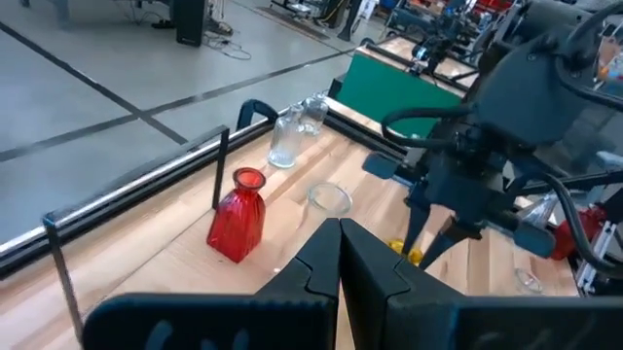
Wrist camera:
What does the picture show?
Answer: A robot arm working over a wooden table with glassware on it in a workshop.
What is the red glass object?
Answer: A vase
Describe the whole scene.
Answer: A wooden work table with a dark metal frame holds a red glass vase and some clear glassware, with a green panel near its far side. A dark robot arm with cables reaches over the table from the right, and black gripper fingers show at the bottom. Behind it is a workshop with a gray floor marked by dark lines and assorted equipment.
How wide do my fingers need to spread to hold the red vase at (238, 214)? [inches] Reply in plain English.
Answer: 2.3 inches or so.
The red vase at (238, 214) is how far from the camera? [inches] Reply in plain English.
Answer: 14.3 inches, roughly.
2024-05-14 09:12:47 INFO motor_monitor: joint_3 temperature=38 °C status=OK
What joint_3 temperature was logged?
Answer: 38 °C
